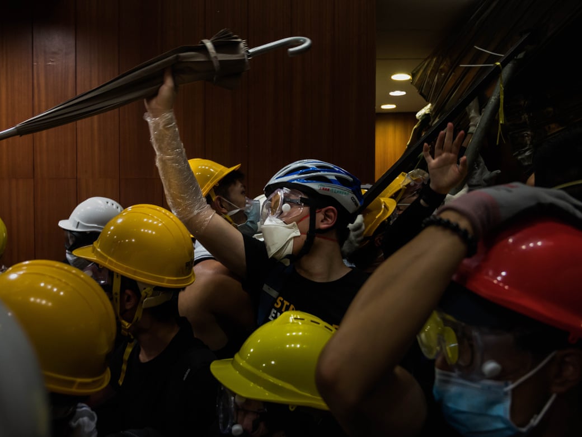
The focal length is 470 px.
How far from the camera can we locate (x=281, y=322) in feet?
5.22

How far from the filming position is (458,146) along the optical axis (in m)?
2.14

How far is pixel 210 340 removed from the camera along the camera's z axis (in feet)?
8.03

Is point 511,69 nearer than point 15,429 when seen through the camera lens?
No

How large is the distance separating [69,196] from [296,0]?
319 cm

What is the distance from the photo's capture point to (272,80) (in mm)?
5039

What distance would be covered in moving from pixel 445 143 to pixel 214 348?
151 centimetres

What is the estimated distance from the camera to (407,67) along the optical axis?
23.3 feet

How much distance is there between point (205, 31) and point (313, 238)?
12.0 feet

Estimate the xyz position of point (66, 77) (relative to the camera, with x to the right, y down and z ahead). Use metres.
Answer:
(-2.38, -1.49, 4.93)

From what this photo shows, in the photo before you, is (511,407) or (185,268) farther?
(185,268)

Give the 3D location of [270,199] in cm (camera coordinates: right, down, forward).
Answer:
(-10, -9, 229)

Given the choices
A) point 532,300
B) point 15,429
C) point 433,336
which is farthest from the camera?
point 433,336

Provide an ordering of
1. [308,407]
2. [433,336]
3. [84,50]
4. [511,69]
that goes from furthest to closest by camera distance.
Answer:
[84,50] → [511,69] → [308,407] → [433,336]

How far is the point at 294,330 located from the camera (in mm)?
1524

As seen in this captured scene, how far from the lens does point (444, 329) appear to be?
109 cm

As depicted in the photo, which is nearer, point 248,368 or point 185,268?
point 248,368

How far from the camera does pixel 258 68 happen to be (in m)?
5.03

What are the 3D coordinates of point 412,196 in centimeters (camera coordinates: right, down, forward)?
(90, -16, 353)

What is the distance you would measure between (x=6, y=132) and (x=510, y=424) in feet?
6.34

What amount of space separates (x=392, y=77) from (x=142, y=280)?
21.3 feet

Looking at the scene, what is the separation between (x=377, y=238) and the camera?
10.4 feet

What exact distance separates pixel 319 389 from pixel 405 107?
31.3 feet
